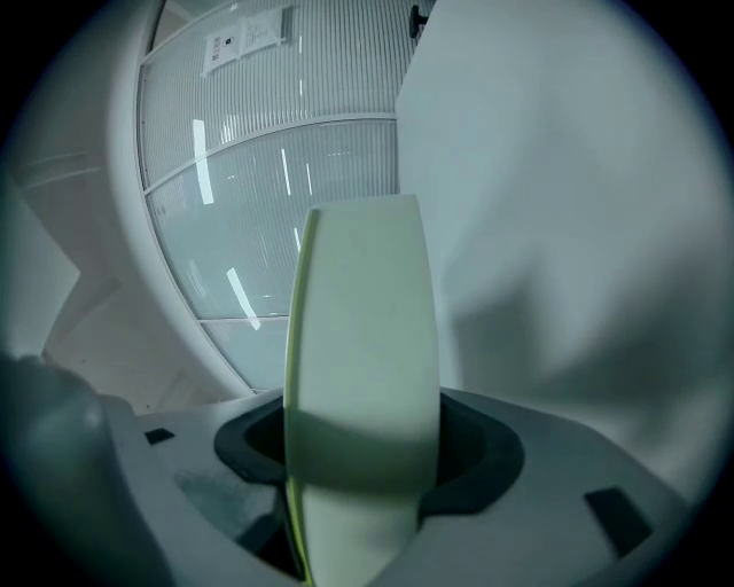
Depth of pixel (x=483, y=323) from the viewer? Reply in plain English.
In this image, the depth of pixel (x=483, y=323) is roughly 0.220 m.
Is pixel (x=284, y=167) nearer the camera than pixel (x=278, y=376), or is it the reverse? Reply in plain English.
In the comparison between pixel (x=284, y=167) and pixel (x=278, y=376), the closer to the camera is pixel (x=284, y=167).
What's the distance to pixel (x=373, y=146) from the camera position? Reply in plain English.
The depth of pixel (x=373, y=146) is 0.612 m.
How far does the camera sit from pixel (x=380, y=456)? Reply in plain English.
By my estimate, pixel (x=380, y=456) is 0.064 m from the camera.
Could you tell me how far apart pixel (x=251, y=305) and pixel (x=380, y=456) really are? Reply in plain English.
Taking depth into account, pixel (x=251, y=305) and pixel (x=380, y=456) are 1.251 m apart.
